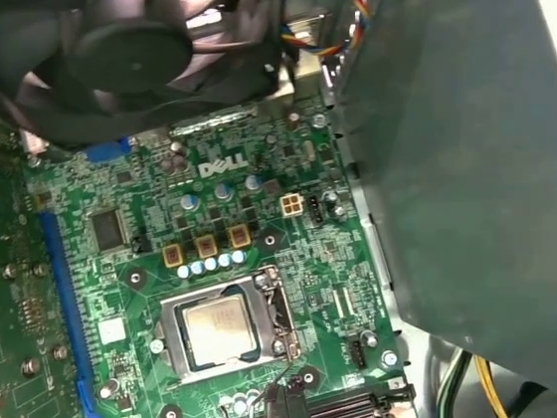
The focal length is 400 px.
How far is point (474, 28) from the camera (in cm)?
9.2
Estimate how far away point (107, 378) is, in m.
0.21
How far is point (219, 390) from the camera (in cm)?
20.7
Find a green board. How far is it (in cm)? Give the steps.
Location: (322, 260)
Endpoints: (80, 313), (362, 231)
Size in pixels = sqrt((362 - 80)^2 + (313 - 231)^2) = 294 px
Actual size: about 15.8 cm
Distance from the camera = focal length * actual size / size in pixels = 400 * 15.8 / 294 = 21.5 cm
